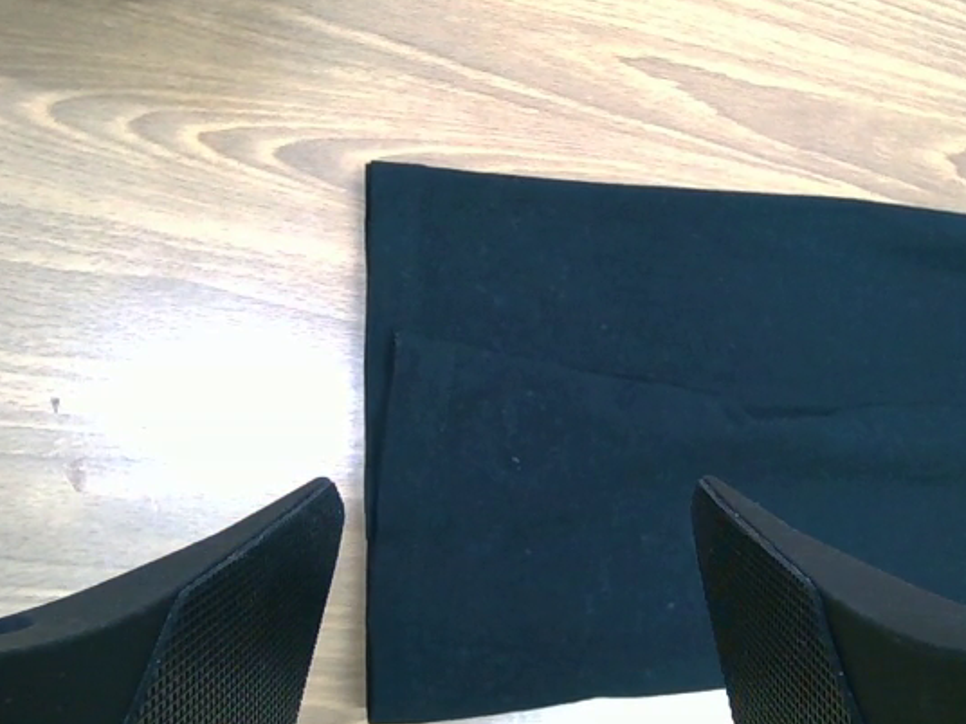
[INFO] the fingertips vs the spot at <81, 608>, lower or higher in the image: higher
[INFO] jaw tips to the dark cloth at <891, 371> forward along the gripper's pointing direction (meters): 0.150
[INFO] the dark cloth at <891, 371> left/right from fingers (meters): right by 0.179
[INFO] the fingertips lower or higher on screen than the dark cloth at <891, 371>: lower
